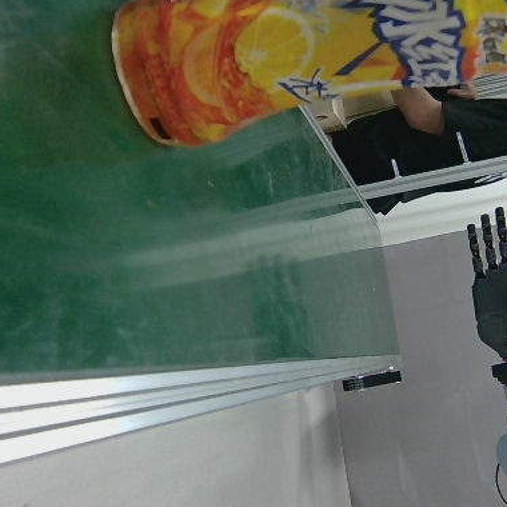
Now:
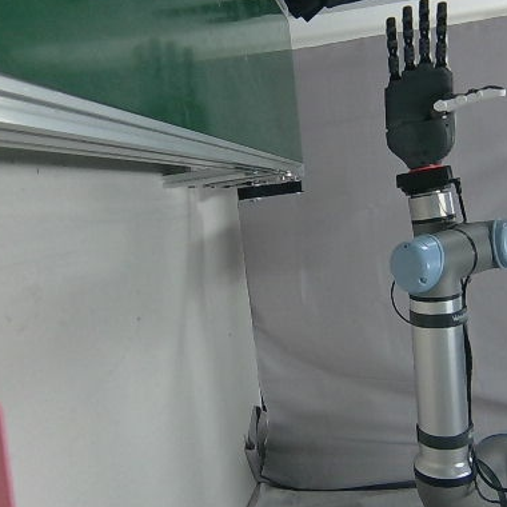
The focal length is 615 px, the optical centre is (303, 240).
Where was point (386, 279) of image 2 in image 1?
[487, 465]
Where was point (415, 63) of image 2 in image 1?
[497, 263]
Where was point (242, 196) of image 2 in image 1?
[347, 387]
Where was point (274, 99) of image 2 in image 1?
[378, 304]
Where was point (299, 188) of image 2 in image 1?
[399, 378]
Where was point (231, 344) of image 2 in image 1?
out of view
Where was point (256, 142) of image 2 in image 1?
[373, 348]
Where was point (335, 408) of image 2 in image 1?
out of view
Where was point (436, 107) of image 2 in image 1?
out of view
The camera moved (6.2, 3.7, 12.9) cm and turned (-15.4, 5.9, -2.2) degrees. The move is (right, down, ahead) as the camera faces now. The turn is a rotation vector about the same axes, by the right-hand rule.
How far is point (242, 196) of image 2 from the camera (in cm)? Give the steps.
In image 1: (347, 387)
Lens distortion: small
Without the rotation = (347, 387) rotated by (15.4, -5.9, 2.2) degrees = (281, 219)
Shift in x = 281 - 242 = 39 px
Pixels from centre = 281 - 303 = -22 px
Depth = (focal length · move right - pixels from centre · move ahead) / shift = (615 · 6.2 - (-22) · 12.9) / 39 = (3813 - (-283.8)) / 39 = 4096.8 / 39 = 105.0 cm
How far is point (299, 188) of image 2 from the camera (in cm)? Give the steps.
In image 1: (399, 378)
Lens distortion: small
Without the rotation = (399, 378) rotated by (15.4, -5.9, 2.2) degrees = (331, 212)
Shift in x = 331 - 299 = 32 px
Pixels from centre = 331 - 303 = 28 px
Depth = (focal length · move right - pixels from centre · move ahead) / shift = (615 · 6.2 - 28 · 12.9) / 32 = (3813 - 361.2) / 32 = 3451.8 / 32 = 107.9 cm
